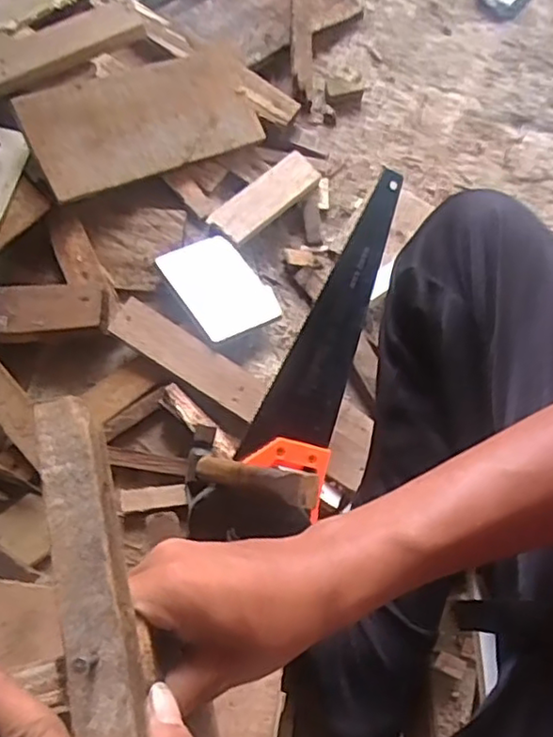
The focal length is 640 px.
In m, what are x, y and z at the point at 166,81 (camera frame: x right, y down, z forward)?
(-0.136, -0.350, 0.868)

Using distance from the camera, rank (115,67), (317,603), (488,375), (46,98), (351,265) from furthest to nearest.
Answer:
(115,67) > (46,98) > (351,265) > (488,375) > (317,603)

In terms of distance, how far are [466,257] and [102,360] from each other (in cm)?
45.8

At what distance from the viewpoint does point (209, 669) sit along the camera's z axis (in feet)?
0.91

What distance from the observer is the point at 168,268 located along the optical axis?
81.1 centimetres

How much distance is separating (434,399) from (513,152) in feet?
1.95

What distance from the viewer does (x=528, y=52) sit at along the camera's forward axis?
3.399 ft

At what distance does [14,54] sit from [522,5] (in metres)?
0.74

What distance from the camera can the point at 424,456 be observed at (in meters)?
0.53

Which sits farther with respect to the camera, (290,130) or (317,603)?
(290,130)

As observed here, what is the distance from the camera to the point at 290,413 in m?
0.70

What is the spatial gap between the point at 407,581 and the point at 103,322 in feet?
1.82

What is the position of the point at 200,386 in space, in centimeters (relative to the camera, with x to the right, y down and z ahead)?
(-8.8, 2.4, 75.8)

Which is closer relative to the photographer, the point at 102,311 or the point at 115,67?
the point at 102,311

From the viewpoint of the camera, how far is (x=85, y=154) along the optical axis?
0.82 metres

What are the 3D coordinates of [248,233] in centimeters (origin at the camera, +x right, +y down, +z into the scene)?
(-3.5, -16.5, 85.3)

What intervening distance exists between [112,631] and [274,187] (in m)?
0.74

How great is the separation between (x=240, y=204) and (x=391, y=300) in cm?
34.8

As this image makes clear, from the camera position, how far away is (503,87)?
1011mm

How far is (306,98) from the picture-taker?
97.5cm

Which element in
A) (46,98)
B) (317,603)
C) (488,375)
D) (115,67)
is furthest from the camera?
(115,67)

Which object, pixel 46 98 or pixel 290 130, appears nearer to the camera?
pixel 46 98

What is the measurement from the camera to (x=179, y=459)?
72.7 centimetres
